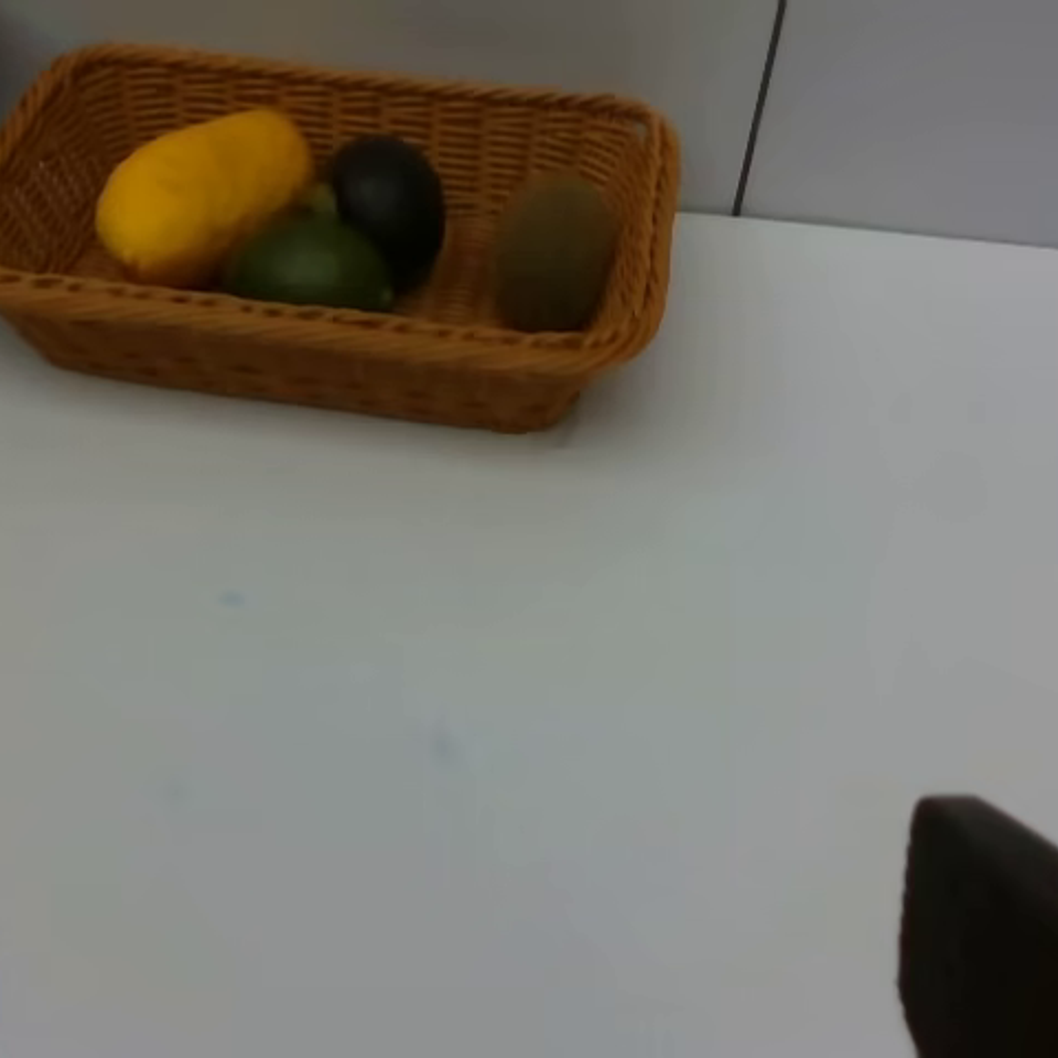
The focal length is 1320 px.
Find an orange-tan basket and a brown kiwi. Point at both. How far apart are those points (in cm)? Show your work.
Orange-tan basket: at (9, 241), depth ≈ 57.9 cm
Brown kiwi: at (558, 236), depth ≈ 55.9 cm
Gap across the image ≈ 23.6 cm
Depth gap = 57.9 − 55.9 = 2.0 cm
Total distance = √(gap across the image² + depth gap²) = √(23.6² + 2.0²) = 23.7 cm
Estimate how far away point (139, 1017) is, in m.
0.383
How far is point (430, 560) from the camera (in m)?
0.504
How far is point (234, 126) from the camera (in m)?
0.602
